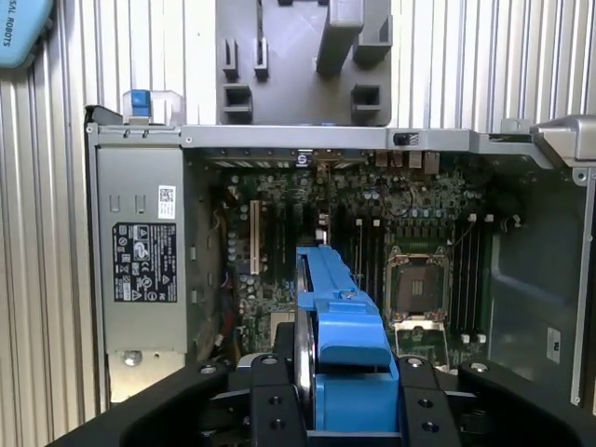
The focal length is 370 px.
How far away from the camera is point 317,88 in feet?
1.443

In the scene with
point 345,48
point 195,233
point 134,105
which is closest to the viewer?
point 134,105

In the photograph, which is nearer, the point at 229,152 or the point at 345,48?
the point at 229,152

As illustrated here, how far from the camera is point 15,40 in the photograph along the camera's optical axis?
40.0 cm

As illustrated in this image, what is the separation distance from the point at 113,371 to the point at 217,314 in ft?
0.436

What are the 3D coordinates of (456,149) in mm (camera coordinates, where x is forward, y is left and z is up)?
(284, -122, 61)

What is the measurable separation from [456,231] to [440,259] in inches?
1.55

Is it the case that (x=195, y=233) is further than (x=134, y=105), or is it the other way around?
(x=195, y=233)

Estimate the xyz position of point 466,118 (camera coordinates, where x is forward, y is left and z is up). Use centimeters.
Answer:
(45.1, -20.7, 13.5)

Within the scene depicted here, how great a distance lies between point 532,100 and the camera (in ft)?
1.481

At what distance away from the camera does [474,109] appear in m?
0.450

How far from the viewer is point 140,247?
287mm

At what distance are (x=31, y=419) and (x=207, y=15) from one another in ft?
1.814

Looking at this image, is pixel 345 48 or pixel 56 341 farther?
pixel 56 341

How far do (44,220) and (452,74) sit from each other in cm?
53.0

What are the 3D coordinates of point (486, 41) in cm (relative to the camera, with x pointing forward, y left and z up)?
(44.3, -22.9, 22.7)

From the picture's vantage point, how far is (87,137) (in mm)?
275

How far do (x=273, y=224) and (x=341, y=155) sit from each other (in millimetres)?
140

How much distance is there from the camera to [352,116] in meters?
0.437

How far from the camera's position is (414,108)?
449 mm

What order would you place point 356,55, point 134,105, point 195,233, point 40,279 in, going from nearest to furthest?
point 134,105
point 195,233
point 356,55
point 40,279

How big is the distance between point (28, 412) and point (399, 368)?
1.823ft

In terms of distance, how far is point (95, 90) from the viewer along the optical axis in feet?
1.433
